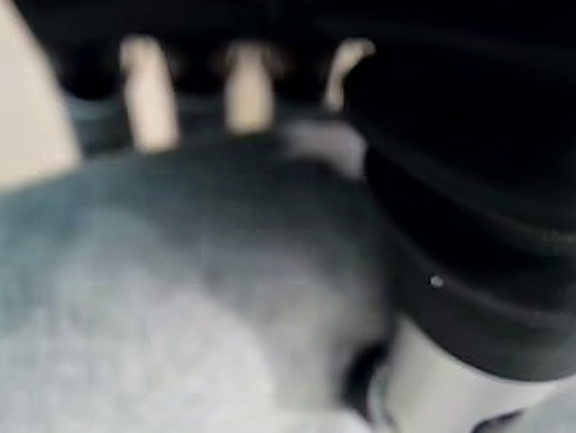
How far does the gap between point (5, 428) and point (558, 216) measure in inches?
3.04

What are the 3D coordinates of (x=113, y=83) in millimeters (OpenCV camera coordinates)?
(-39, -29, 123)

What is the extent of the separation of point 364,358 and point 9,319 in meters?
0.057

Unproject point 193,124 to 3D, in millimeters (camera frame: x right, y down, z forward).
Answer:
(-22, -21, 125)

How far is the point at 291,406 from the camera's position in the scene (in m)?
0.084

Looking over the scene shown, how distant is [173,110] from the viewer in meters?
0.126

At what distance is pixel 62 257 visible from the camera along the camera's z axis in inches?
3.18

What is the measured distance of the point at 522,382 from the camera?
69mm

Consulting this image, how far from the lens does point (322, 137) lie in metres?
0.097

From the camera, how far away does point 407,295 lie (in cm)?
7.1

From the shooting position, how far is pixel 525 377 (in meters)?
0.068

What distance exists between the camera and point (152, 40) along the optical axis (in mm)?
91

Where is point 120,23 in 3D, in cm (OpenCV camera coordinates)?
(-2.6, -2.9, 8.6)

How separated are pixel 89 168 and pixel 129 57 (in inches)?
1.72

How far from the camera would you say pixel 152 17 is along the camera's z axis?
0.280 feet
